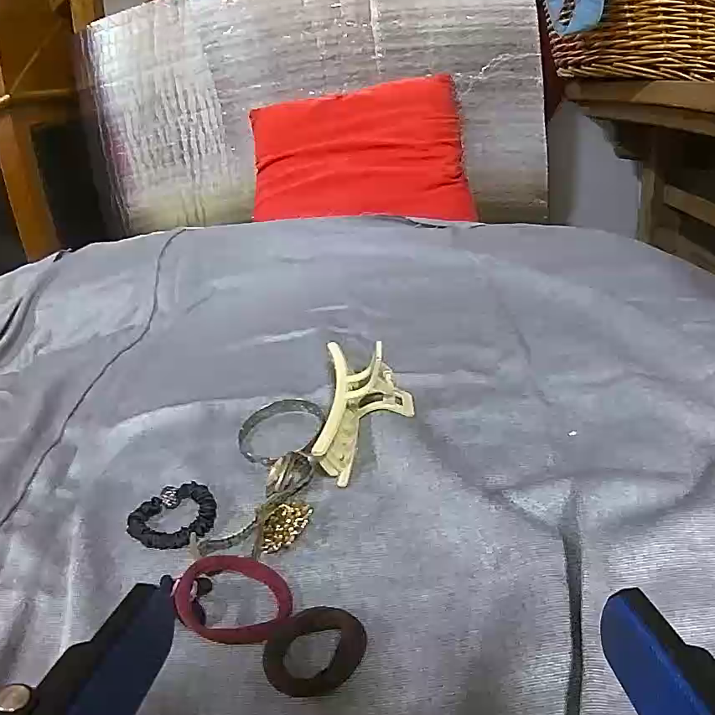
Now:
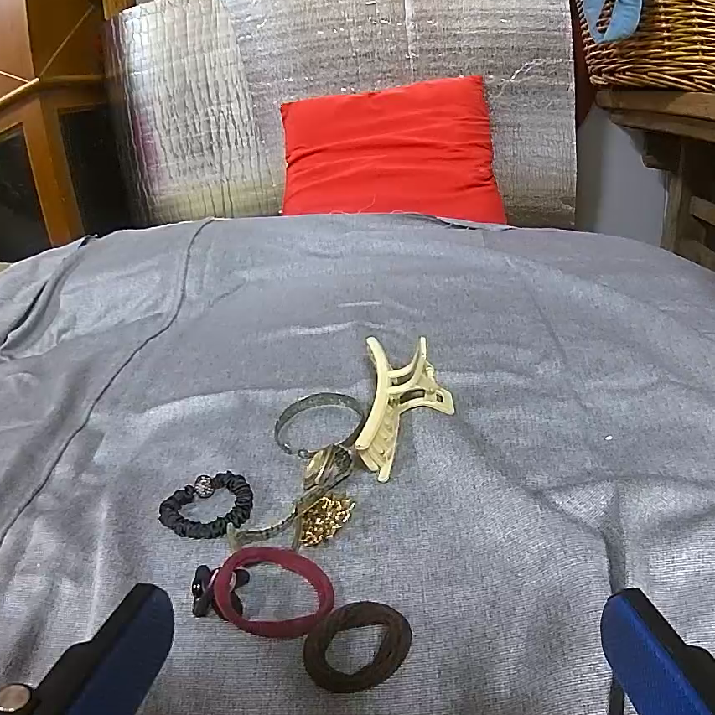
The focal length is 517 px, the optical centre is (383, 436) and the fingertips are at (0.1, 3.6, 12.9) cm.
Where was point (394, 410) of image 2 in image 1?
[354, 415]
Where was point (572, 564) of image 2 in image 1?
[528, 564]
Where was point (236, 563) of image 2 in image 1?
[197, 572]
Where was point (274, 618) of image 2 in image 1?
[235, 625]
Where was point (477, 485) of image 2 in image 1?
[433, 487]
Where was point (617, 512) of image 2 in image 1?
[574, 509]
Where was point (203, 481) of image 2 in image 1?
[168, 492]
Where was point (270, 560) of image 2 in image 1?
[231, 568]
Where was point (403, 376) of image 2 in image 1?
[362, 380]
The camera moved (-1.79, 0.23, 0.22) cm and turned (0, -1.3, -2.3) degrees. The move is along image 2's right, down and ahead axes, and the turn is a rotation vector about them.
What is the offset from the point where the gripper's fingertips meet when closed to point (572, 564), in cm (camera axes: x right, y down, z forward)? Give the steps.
Same point in image 1: (528, 564)
Lens distortion: too large to triangulate
Estimated depth ~ 22.4 cm
Right of the camera ~ 8.8 cm
Down from the camera ~ 5.9 cm
Offset = (right, down, depth) - fingertips = (8.8, 5.9, 22.4) - (0.1, 3.6, 12.9) = (8.7, 2.3, 9.5) cm
Between the fingers? no
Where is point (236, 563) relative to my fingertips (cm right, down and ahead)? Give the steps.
Same point in image 1: (197, 572)
Lens distortion: too large to triangulate
Estimated depth ~ 24.1 cm
Right of the camera ~ -7.2 cm
Down from the camera ~ 6.2 cm
Offset = (right, down, depth) - fingertips = (-7.2, 6.2, 24.1) - (0.1, 3.6, 12.9) = (-7.3, 2.6, 11.2) cm
Between the fingers? no
